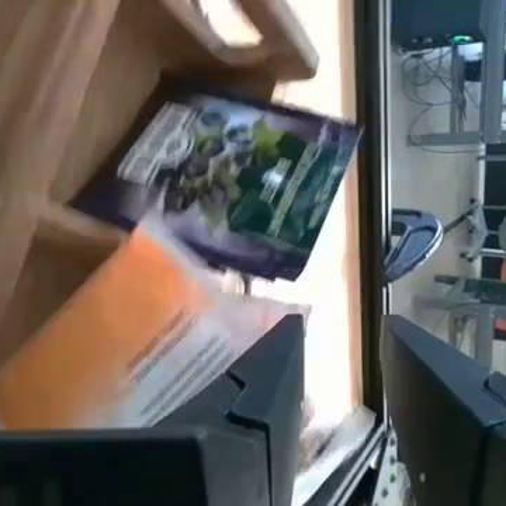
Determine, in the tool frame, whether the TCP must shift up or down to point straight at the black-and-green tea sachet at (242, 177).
Up.
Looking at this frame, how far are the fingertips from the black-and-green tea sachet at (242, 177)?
62 mm.
